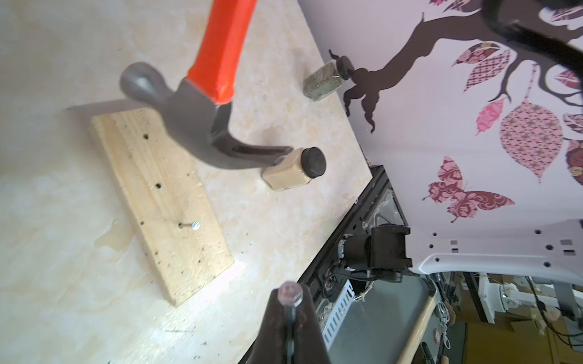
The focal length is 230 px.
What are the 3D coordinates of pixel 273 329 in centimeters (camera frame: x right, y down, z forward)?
(-0.5, 4.2, 7.2)

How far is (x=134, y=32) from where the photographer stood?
11.56 inches

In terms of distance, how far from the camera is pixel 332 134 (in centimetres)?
57.1

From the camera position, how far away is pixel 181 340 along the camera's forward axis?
275 mm

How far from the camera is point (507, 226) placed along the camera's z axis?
23.66 inches

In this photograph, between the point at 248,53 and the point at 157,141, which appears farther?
the point at 248,53

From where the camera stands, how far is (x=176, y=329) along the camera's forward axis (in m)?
0.273

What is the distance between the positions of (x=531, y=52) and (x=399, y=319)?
0.615 meters

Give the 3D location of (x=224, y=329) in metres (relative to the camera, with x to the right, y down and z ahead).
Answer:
(-0.089, 0.182, 0.311)

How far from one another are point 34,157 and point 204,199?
0.162 m

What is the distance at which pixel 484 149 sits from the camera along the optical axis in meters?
0.554

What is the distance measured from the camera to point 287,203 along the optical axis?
0.428 m

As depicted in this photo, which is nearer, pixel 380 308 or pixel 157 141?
pixel 157 141

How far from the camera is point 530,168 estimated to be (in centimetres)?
52.2

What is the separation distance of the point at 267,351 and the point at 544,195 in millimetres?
737

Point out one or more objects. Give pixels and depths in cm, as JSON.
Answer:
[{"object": "held nail", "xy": [288, 293], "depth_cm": 8.7}]

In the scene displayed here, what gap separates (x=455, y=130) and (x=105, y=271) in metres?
0.711

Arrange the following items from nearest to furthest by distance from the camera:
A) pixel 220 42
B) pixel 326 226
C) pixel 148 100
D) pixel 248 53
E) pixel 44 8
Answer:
1. pixel 220 42
2. pixel 148 100
3. pixel 44 8
4. pixel 248 53
5. pixel 326 226
